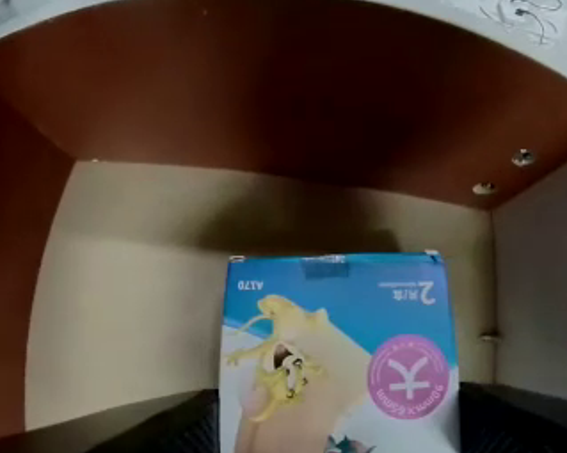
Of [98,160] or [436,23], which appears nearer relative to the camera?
[436,23]

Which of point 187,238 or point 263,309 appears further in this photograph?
point 187,238

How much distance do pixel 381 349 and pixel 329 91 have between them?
8.7cm

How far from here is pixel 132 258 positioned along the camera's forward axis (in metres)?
0.13

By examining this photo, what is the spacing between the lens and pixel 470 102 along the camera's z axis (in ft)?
0.24

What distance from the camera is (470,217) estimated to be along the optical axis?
133mm

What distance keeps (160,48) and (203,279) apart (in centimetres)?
9.6

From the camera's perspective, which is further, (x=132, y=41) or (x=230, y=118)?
(x=230, y=118)

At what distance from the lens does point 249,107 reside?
0.10 meters

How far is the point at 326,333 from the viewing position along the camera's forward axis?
3.12 inches

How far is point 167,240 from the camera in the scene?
135mm

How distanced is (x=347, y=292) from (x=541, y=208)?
0.11 meters

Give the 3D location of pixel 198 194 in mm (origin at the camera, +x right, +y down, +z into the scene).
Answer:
(-44, -17, 141)

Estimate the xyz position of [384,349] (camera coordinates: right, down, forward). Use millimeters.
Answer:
(31, 38, 74)

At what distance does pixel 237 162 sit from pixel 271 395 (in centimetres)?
10.6

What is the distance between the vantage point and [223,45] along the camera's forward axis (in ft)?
0.25

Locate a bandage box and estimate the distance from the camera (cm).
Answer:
(343, 413), 6.8 cm

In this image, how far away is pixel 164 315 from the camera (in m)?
0.12

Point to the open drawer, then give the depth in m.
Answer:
(130, 288), 0.129 m
